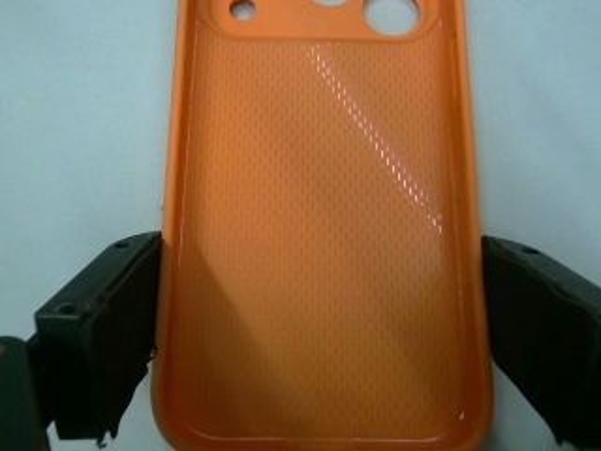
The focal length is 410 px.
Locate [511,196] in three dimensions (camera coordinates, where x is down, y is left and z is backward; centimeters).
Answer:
(-0.8, -5.7, -11.3)

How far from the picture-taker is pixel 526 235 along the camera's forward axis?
0.111 m

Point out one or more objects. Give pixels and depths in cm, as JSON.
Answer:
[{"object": "case", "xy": [322, 205], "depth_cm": 9.4}]

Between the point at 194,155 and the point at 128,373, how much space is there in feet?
0.164

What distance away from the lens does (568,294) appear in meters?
0.067

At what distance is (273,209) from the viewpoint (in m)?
0.094

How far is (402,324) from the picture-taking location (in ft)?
0.291

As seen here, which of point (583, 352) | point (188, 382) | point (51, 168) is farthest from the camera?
point (51, 168)

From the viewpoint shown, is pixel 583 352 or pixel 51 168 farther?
pixel 51 168

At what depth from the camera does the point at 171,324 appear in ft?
0.282

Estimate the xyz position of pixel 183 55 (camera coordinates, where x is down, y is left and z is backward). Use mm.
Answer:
(-41, 28, -97)

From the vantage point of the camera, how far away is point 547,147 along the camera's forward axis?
11.7cm

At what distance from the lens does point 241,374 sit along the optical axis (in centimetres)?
8.5

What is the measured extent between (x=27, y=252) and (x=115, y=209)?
0.026 m

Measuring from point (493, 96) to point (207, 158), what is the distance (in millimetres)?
84

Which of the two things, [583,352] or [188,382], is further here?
[188,382]

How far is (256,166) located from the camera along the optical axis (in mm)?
96
